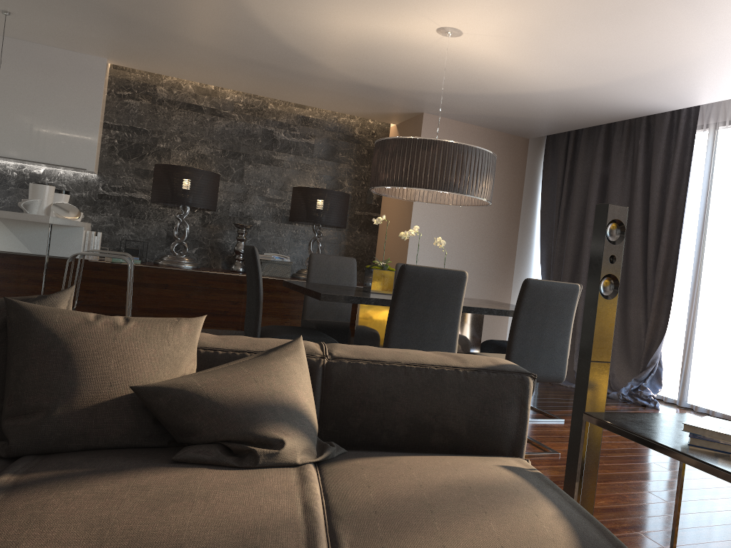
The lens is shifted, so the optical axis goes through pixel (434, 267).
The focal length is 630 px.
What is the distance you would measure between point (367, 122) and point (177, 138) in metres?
2.02

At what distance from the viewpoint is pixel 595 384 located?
231cm

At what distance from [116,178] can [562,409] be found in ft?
15.3

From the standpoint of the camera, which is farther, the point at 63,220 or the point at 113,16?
the point at 113,16

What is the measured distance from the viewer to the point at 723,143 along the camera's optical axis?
17.7ft

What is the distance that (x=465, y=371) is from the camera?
2017 millimetres

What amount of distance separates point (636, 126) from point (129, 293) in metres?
4.59

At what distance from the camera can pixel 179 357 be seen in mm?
1691

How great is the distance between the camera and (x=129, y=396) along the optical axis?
154 centimetres

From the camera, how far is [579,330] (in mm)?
6145

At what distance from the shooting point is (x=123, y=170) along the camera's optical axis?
610 cm

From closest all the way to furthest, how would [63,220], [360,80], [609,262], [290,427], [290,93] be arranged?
[290,427] → [609,262] → [63,220] → [360,80] → [290,93]

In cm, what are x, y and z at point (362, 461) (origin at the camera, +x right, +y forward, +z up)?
(-19, 166, -51)

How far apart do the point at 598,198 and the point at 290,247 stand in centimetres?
327

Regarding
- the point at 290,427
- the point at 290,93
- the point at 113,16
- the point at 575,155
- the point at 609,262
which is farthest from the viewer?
the point at 575,155

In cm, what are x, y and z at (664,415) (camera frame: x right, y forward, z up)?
(76, 208, -49)

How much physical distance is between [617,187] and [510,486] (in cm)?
495

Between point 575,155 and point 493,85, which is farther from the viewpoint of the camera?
point 575,155

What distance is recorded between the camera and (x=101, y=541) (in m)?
1.11

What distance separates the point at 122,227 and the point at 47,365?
512cm

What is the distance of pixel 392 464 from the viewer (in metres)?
1.64

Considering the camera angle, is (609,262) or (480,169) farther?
(480,169)

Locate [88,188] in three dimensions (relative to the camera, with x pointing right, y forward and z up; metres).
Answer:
(-3.28, 5.97, 0.76)
